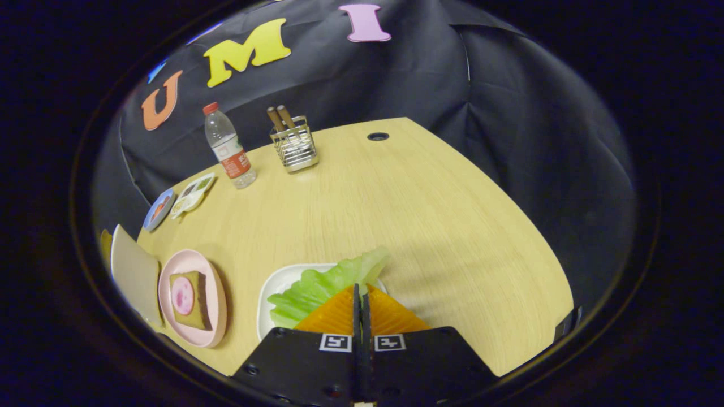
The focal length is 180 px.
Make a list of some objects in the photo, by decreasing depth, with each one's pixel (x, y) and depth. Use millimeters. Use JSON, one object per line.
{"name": "metal wire basket", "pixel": [295, 146], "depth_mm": 337}
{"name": "white plate", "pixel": [282, 280], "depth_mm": 183}

